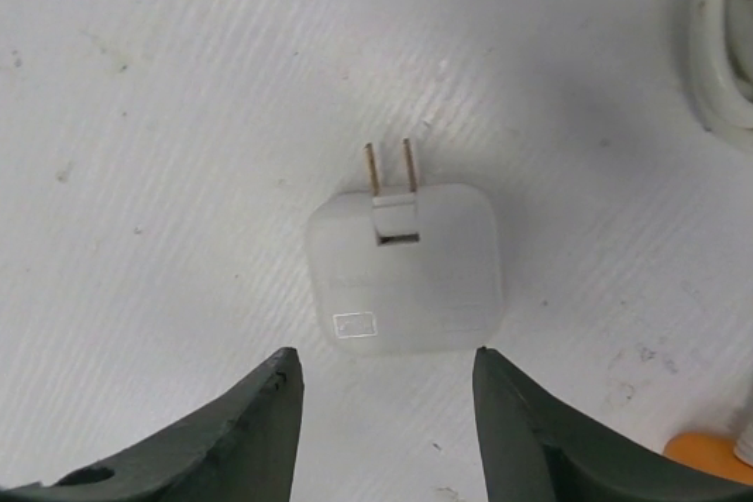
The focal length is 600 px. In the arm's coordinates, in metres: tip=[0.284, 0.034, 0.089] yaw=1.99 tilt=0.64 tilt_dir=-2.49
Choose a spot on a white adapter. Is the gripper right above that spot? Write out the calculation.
White adapter: pixel (403, 254)
Going straight down, the gripper lands at: (415, 289)
Offset right in the image ≈ -0.003 m
Offset up in the image ≈ 0.012 m
Image right, in the arm's axes = (cos(yaw), sin(yaw)) = (cos(1.99), sin(1.99)) = (-0.407, 0.913)
Image up, in the arm's axes = (-sin(yaw), cos(yaw)) = (-0.913, -0.407)
Move = offset right × image right + offset up × image up = -0.003 × (-0.407, 0.913) + 0.012 × (-0.913, -0.407) = (-0.010, -0.008) m
Goal = tip + move = (0.284, 0.034) + (-0.010, -0.008) = (0.274, 0.026) m
Length of the move = √((-0.010)² + (-0.008)²) = 0.013 m
Lined up (within 0.02 m)? 0.013 < 0.02, so yes
